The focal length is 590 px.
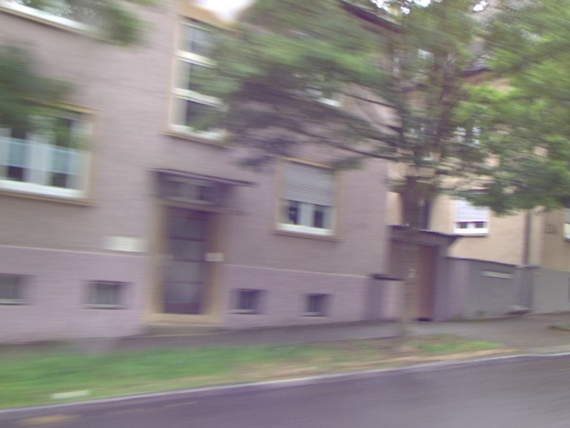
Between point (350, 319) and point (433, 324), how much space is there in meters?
1.99

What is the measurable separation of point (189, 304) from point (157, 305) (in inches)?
28.1

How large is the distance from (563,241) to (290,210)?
954 centimetres

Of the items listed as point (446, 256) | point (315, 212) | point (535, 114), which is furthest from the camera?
point (446, 256)

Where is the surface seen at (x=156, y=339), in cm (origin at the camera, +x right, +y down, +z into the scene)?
(-238, 221, 1069)

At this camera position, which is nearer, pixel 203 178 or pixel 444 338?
pixel 444 338

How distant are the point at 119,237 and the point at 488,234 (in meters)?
13.2

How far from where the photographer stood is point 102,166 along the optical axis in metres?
11.2

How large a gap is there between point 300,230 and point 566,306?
1074 cm

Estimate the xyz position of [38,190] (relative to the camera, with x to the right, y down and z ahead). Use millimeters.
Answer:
(-4446, -401, 10540)

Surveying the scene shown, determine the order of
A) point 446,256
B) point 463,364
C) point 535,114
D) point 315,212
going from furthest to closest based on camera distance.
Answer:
point 446,256
point 315,212
point 535,114
point 463,364

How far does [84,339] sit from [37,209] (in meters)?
2.40

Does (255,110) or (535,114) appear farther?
(535,114)

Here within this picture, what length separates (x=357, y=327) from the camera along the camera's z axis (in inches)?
506

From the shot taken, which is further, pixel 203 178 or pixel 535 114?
pixel 535 114

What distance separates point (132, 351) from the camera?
822cm

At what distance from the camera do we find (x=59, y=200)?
35.0 feet

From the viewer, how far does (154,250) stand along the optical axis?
1184 centimetres

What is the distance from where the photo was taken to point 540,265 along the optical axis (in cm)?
1880

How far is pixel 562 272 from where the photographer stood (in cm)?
1965

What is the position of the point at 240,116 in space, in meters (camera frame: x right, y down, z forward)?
(-0.69, -1.45, 9.27)

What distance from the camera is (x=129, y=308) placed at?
11.3 metres

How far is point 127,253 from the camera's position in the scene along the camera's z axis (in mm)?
11330
